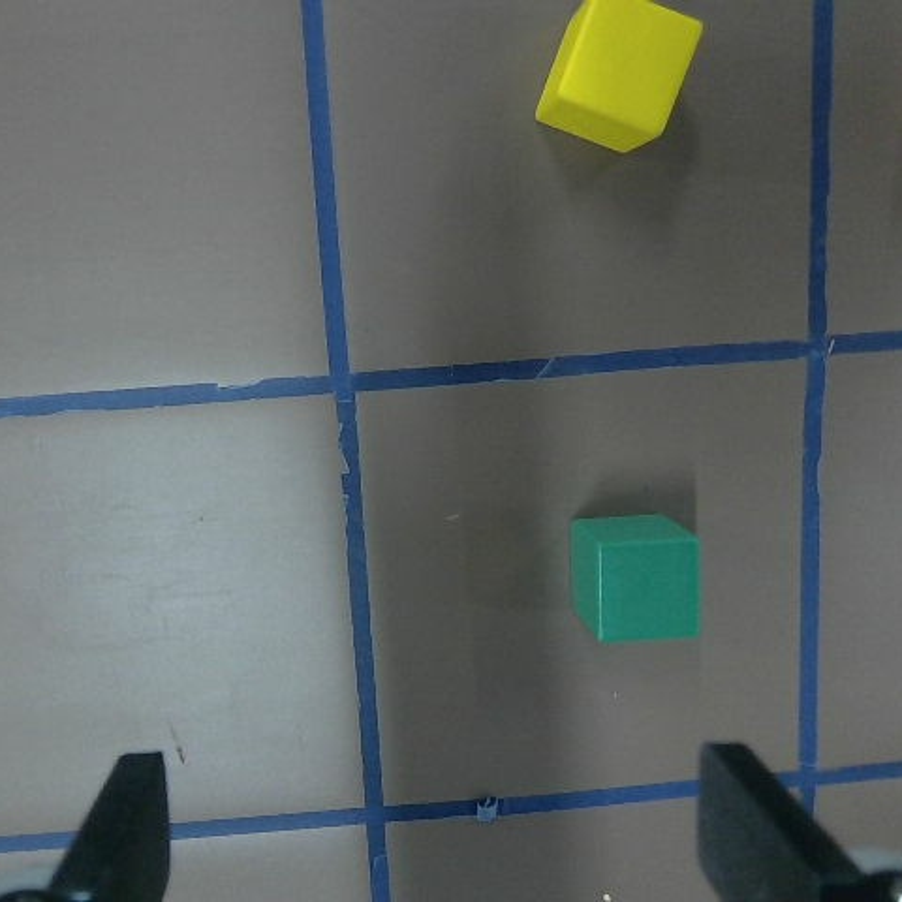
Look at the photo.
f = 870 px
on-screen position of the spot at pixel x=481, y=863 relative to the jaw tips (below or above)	below
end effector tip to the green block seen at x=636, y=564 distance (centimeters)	27.7
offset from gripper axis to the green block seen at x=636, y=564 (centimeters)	11.6 right; 2.3 down
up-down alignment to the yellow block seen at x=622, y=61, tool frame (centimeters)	20.0 up
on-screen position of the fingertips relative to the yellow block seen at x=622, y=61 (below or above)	below
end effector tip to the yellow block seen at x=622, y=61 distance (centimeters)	32.6
